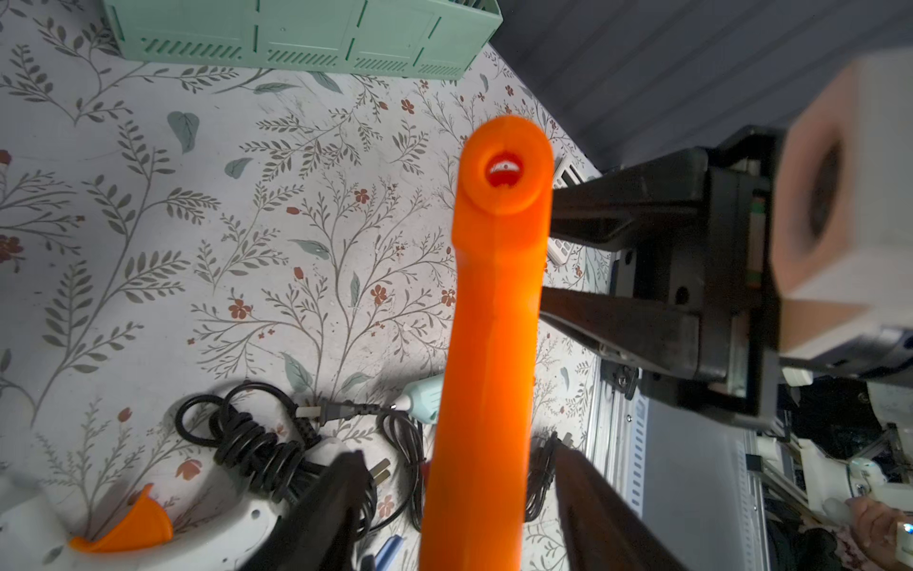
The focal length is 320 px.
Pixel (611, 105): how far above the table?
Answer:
Its height is 48 mm.
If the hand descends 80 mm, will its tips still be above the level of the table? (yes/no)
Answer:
Yes
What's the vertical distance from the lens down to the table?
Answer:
The camera is at 271 mm.
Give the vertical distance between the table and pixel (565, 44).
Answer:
It's 47 mm up.
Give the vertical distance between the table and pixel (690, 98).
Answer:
It's 138 mm up.
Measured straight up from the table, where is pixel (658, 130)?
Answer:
Its height is 81 mm.
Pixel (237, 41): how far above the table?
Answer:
It's 24 mm up.
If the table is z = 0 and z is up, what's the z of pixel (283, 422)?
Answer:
It's 0 mm up.
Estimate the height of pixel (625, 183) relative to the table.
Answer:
Its height is 214 mm.
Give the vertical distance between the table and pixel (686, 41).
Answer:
Its height is 167 mm.
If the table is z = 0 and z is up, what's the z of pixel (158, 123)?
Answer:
Its height is 0 mm.
